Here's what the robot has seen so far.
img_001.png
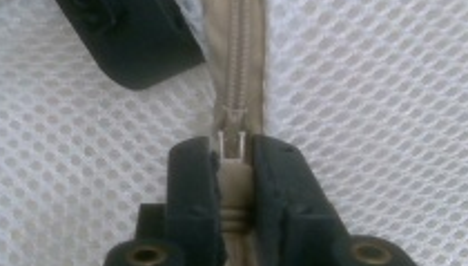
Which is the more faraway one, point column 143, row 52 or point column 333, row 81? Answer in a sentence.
Point column 333, row 81 is further away.
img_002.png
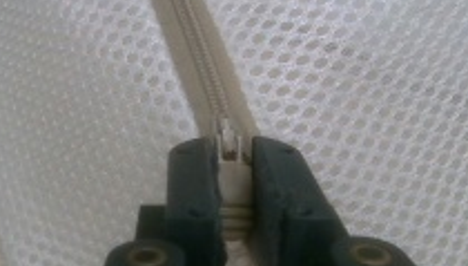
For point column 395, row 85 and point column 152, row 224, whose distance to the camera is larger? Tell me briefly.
Farther: point column 395, row 85
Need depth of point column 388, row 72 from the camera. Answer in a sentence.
That's 0.136 meters.
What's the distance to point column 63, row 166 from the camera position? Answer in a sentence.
That's 0.124 meters.
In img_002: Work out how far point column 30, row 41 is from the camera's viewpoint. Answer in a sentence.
Its depth is about 0.138 meters.
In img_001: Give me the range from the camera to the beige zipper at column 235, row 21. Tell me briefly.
0.112 meters.
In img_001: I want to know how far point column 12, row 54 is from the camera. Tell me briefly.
About 0.124 meters.
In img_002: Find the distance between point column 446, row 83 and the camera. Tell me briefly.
Close to 0.141 meters.
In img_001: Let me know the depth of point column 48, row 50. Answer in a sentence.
The camera is 0.122 meters from point column 48, row 50.
